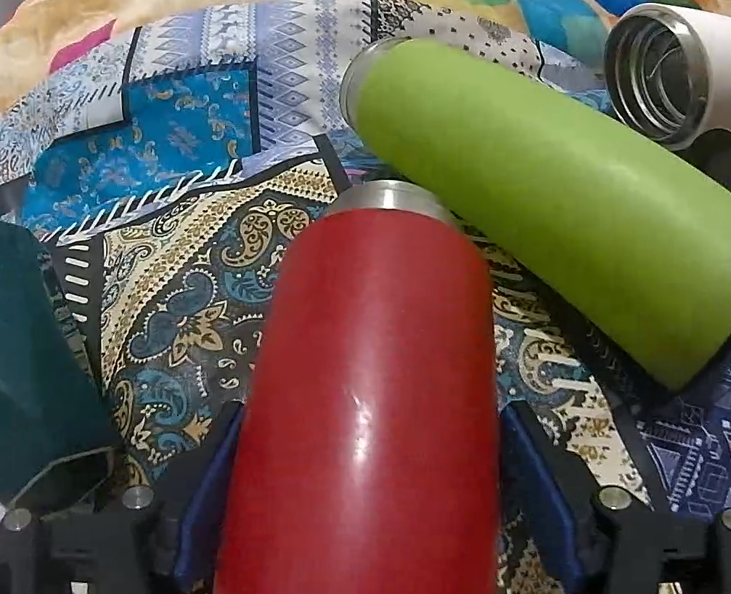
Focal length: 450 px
(1) What's the depth to the surface at (459, 352)? Use cm.
Solution: Approximately 9.7 cm
(2) How much distance lies between the surface at (274, 161) and the surface at (581, 32), point to point? Use cm.
Solution: Approximately 48.4 cm
(3) Could you estimate how much farther the surface at (581, 32) is from the camera than the surface at (447, 199)? Use cm.
Solution: Approximately 29.0 cm
